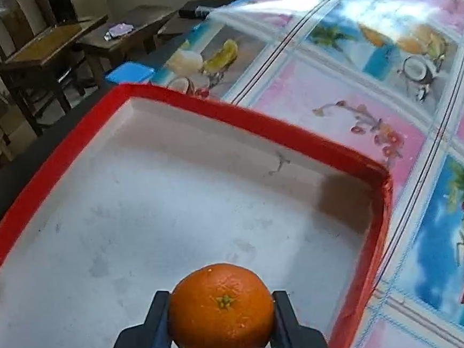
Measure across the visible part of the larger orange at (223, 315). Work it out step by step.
Physical size ~ 3.3 cm
Edge pixels: (169, 315), (273, 315)
Size in pixels = 273 - 169 = 104 px
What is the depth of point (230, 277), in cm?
10.2
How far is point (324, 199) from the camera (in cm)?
18.5
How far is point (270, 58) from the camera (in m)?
0.23
